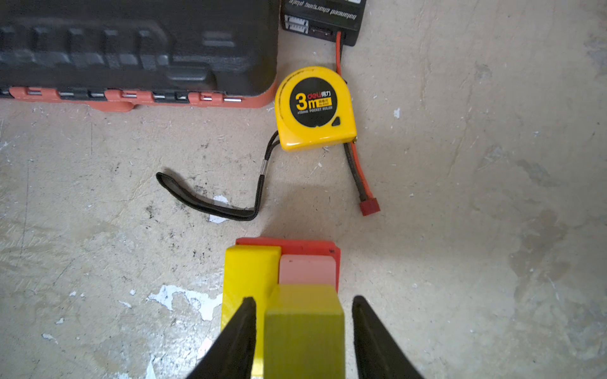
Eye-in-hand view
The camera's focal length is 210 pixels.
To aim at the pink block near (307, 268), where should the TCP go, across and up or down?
0.3 cm to the right, then 0.2 cm up.
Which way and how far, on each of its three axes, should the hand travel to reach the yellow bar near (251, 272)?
2.5 cm to the left, then 0.1 cm up, then 1.9 cm forward.
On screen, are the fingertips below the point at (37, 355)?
No.
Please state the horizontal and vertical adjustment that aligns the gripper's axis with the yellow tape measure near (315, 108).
1.1 cm to the right, then 6.6 cm up.
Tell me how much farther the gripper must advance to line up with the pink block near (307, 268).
2.0 cm.
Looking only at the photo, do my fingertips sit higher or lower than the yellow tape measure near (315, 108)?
Lower.
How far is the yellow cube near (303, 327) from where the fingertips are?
1.8 cm.
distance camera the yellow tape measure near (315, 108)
15.6 cm.
